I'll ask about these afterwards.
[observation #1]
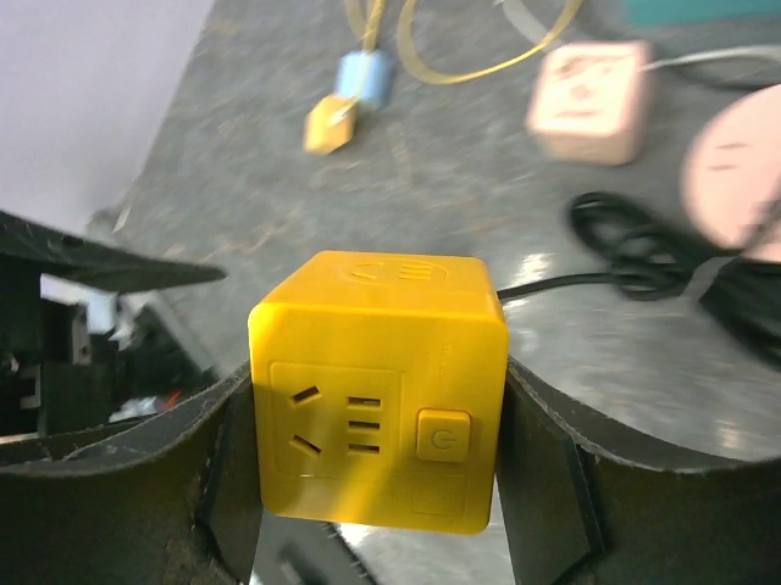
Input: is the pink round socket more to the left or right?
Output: right
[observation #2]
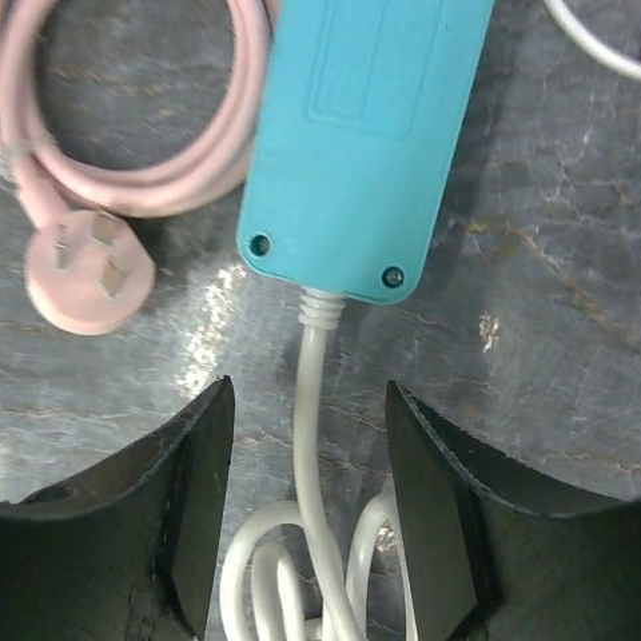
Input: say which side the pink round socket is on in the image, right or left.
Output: left
